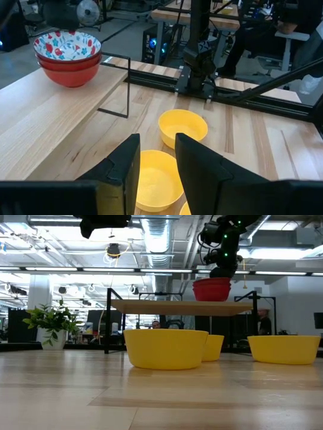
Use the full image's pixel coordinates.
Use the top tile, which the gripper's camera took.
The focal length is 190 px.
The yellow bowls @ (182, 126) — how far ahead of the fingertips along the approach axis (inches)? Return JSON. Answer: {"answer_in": 14.9}
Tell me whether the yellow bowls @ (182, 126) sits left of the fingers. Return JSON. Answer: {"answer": false}
